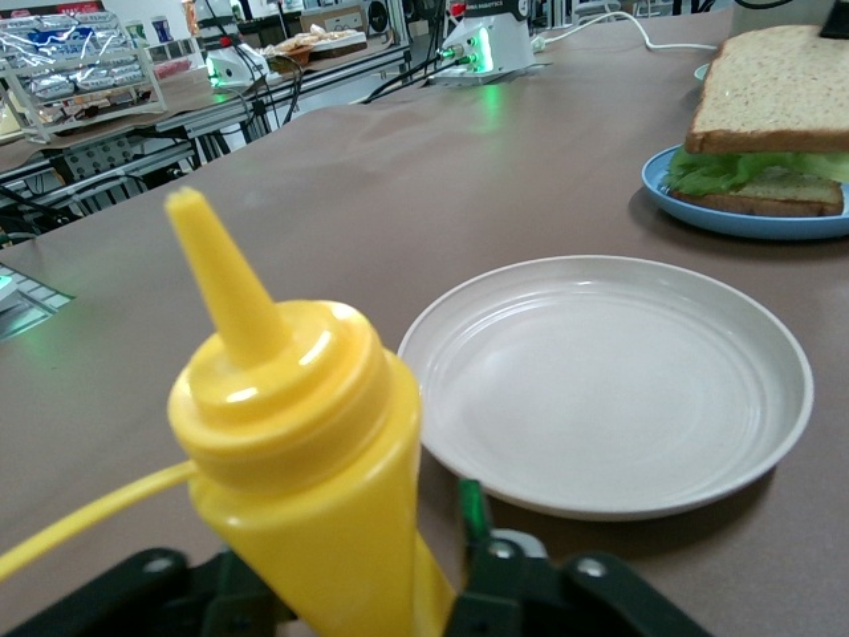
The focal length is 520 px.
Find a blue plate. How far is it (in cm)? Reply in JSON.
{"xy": [779, 228], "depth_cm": 35.5}
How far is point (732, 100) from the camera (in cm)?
41.6
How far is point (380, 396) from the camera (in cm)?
8.1
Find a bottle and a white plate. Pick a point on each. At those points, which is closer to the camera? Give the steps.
Bottle: at (293, 410), depth ≈ 7.4 cm
White plate: at (602, 388), depth ≈ 27.3 cm
Comparison: 7.4 < 27.3
Answer: bottle
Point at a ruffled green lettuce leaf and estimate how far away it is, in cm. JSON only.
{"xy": [697, 175], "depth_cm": 41.7}
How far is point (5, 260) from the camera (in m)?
0.605
